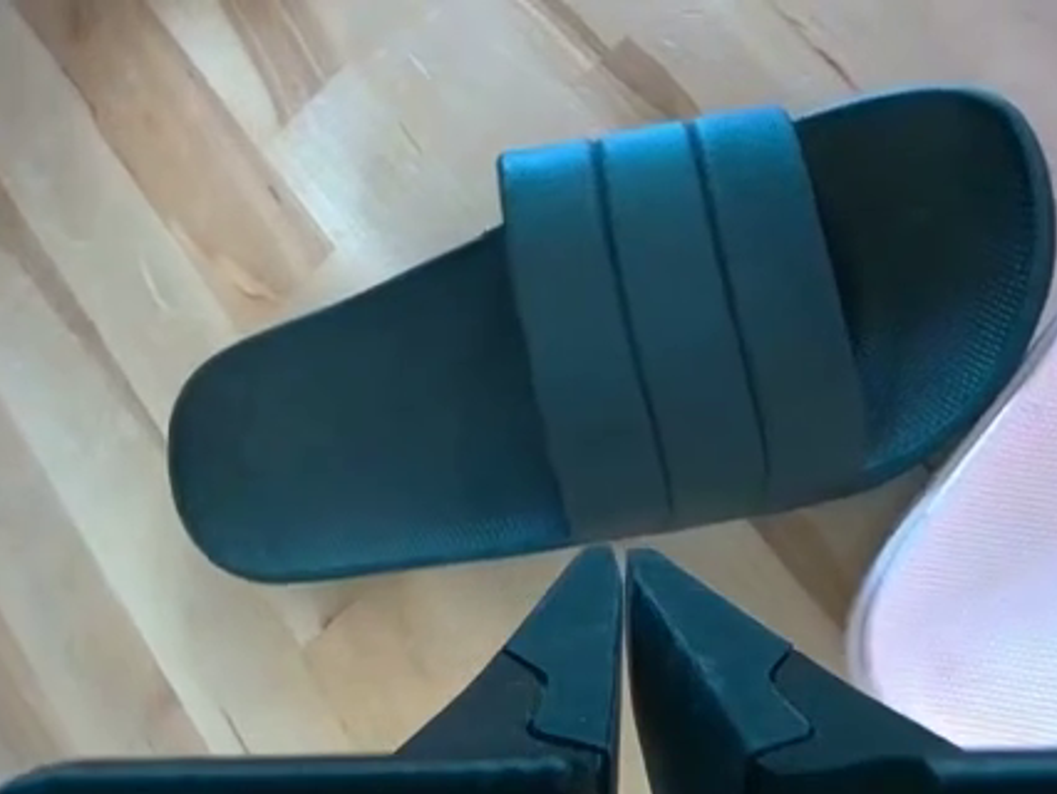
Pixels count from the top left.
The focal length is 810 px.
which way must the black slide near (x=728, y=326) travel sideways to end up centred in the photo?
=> left
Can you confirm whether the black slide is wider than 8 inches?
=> no
